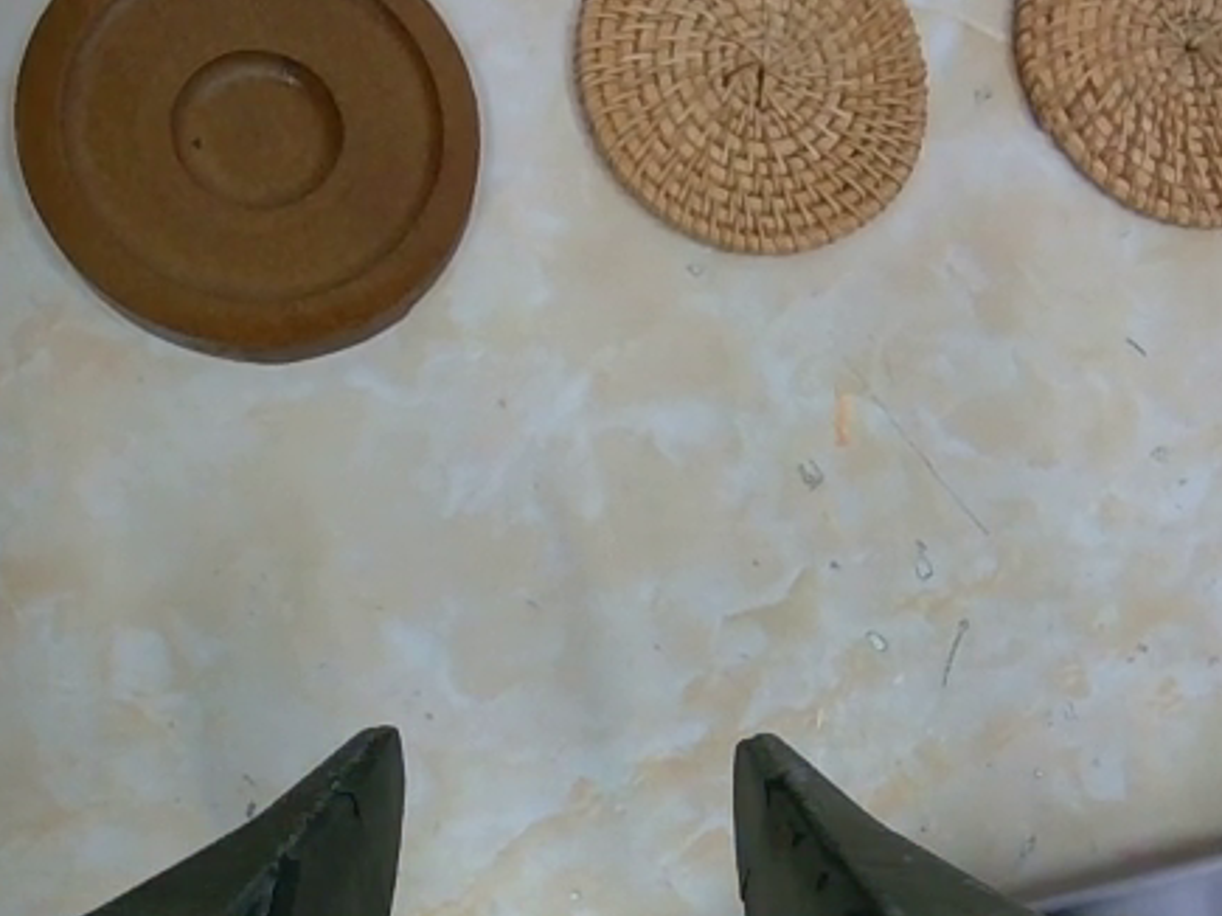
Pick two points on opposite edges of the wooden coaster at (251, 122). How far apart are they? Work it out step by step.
Physical size ~ 10.7 cm
Edge pixels: (21, 153), (476, 153)
Size in the image = 476 - 21 = 455 px
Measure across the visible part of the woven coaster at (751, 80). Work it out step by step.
Physical size ~ 9.5 cm
Edge pixels: (582, 99), (925, 99)
Size in the image = 925 - 582 = 343 px
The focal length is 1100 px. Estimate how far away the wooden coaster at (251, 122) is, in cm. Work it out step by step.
Distance = focal length * physical size / size in the image = 1100 * 10.7 / 455 = 25.9 cm
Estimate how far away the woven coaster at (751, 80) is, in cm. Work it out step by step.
Distance = focal length * physical size / size in the image = 1100 * 9.5 / 343 = 30.5 cm
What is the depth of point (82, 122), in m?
0.258
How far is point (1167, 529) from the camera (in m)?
0.303
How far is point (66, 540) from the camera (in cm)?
25.9
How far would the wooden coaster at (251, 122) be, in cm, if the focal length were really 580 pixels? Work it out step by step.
Distance = focal length * physical size / size in the image = 580 * 10.7 / 455 = 13.6 cm
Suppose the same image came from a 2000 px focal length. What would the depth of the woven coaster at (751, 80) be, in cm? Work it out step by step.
Distance = focal length * physical size / size in the image = 2000 * 9.5 / 343 = 55.4 cm
